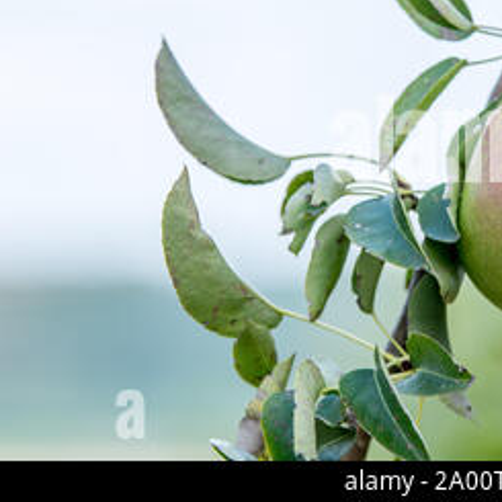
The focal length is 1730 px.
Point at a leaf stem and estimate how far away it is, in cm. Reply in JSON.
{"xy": [332, 330], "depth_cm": 58.2}
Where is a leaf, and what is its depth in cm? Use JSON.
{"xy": [207, 271], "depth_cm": 57.7}
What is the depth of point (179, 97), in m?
0.585
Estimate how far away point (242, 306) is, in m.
0.587
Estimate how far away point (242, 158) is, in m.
0.592
